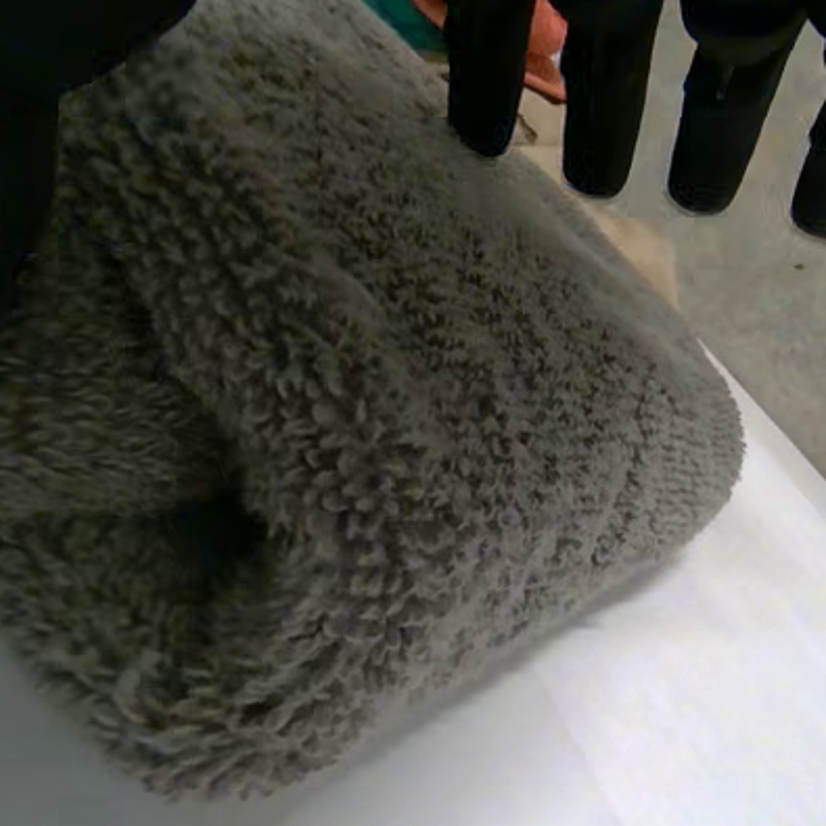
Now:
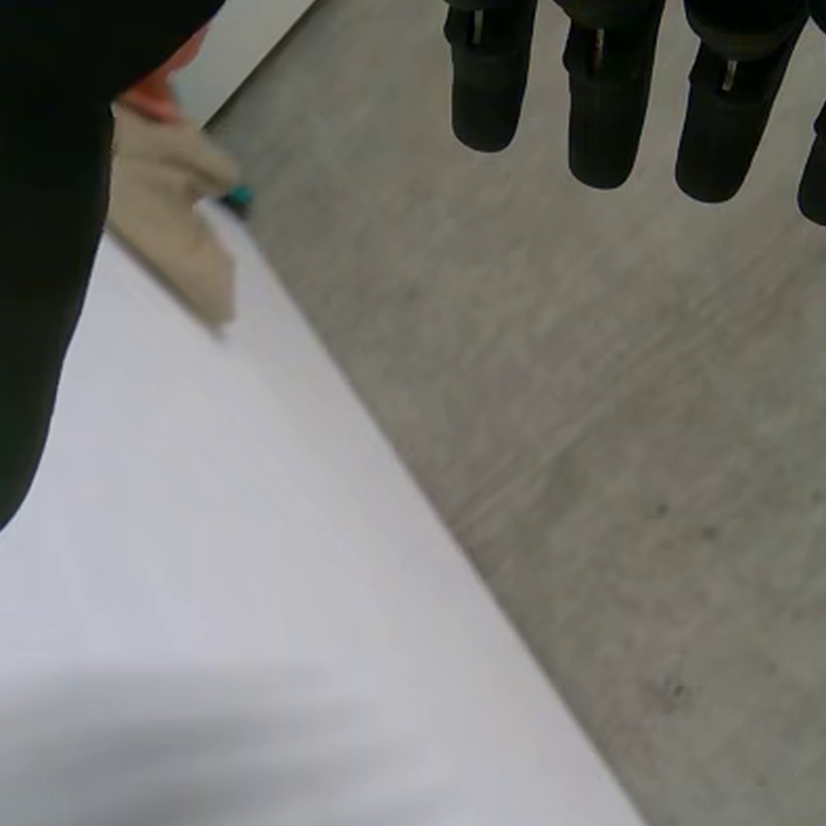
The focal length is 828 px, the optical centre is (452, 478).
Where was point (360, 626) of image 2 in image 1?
out of view
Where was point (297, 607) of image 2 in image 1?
out of view
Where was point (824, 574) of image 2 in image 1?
out of view
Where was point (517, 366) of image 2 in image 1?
out of view
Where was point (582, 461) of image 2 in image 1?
out of view
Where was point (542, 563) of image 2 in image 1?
out of view
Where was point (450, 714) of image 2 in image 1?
out of view
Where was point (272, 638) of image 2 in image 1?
out of view
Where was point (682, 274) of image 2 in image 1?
out of view
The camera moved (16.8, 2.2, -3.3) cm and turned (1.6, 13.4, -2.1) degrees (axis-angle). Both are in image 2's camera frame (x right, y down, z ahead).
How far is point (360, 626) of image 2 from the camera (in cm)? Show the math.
Match in image 1: out of view, so can't triangulate
Estimated depth ≈ 44.4 cm
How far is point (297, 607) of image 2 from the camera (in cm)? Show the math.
Match in image 1: out of view, so can't triangulate
Estimated depth ≈ 40.4 cm
